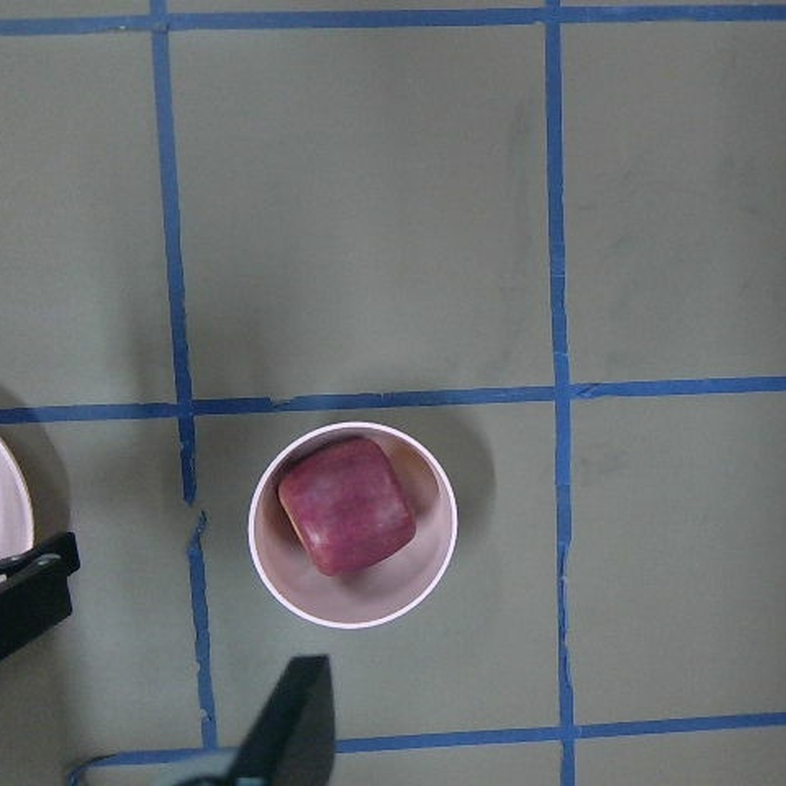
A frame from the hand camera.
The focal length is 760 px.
The approach depth from the fingertips to the bowl at (421, 578) is about 0.298 m.
Laterally, the bowl at (421, 578) lies away from the gripper tips by 0.064 m left.
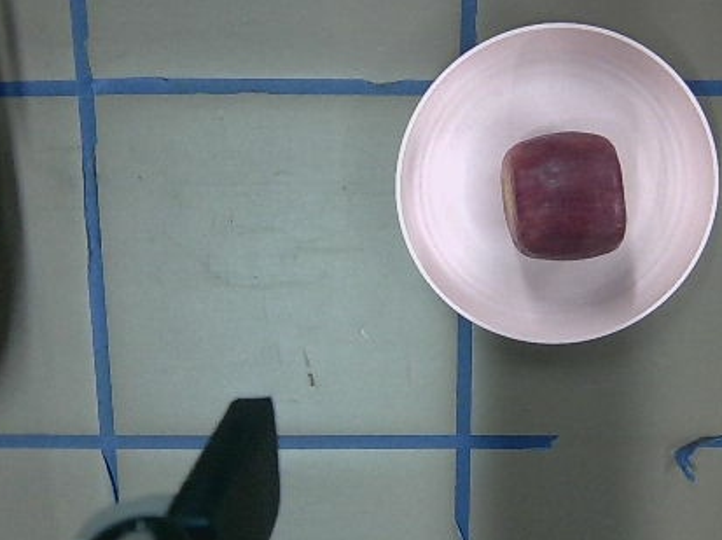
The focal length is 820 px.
The approach depth from the fingertips to the apple at (565, 194) is about 0.285 m.
Laterally, the apple at (565, 194) lies away from the gripper tips by 0.038 m right.
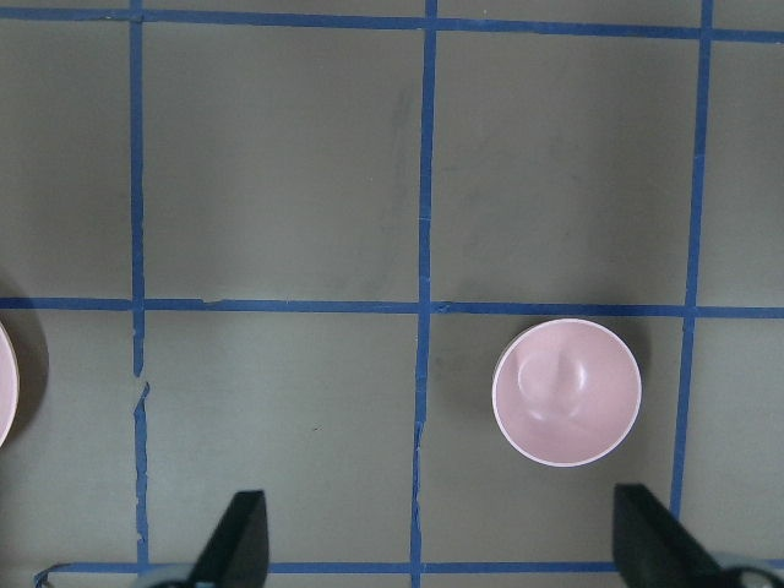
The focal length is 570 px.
The approach depth from the fingertips to the bowl at (567, 391) is about 0.336 m.
Laterally, the bowl at (567, 391) lies away from the gripper tips by 0.137 m right.
